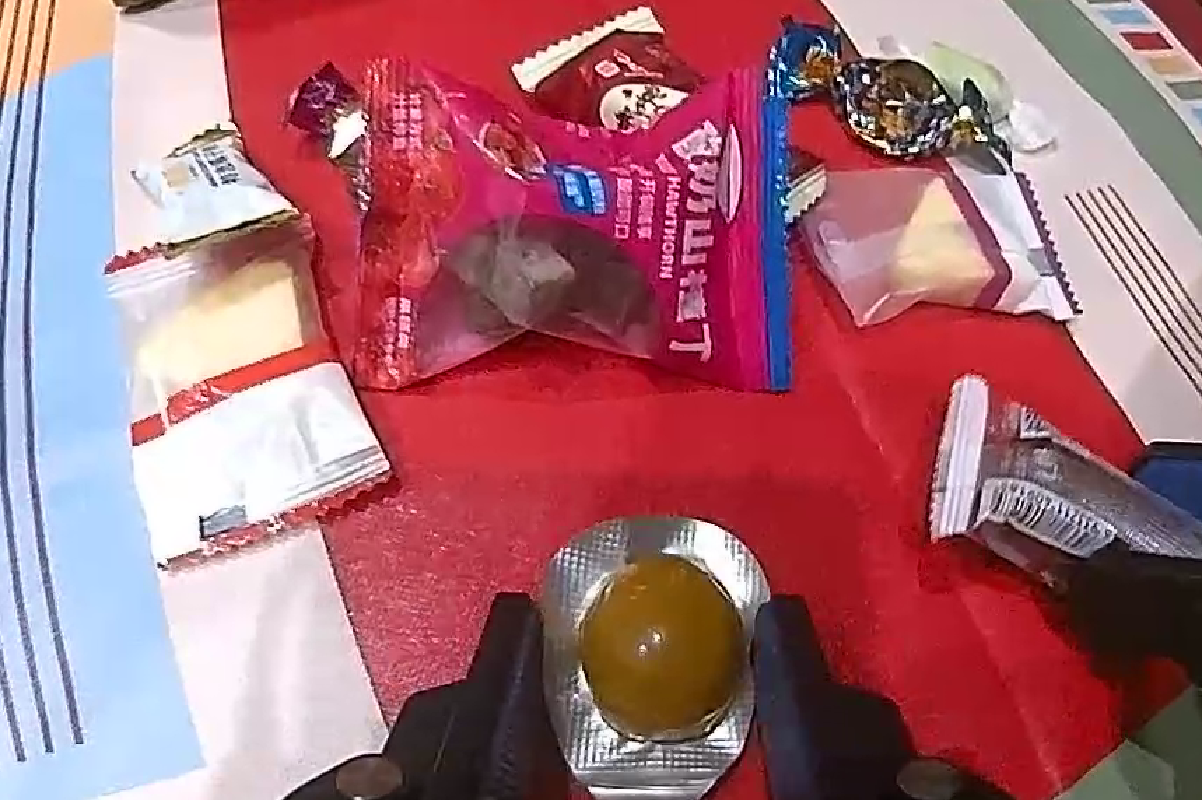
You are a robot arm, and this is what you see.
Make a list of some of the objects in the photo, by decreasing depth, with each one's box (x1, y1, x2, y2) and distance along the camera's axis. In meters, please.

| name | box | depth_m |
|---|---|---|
| dark blue wrapped candy | [770, 18, 847, 102] | 0.192 |
| clear wrapped biscuit | [800, 161, 1079, 327] | 0.171 |
| purple wrapped candy | [287, 63, 367, 164] | 0.161 |
| clear wrapped biscuit | [106, 221, 389, 565] | 0.133 |
| pink snack bag | [350, 59, 789, 390] | 0.132 |

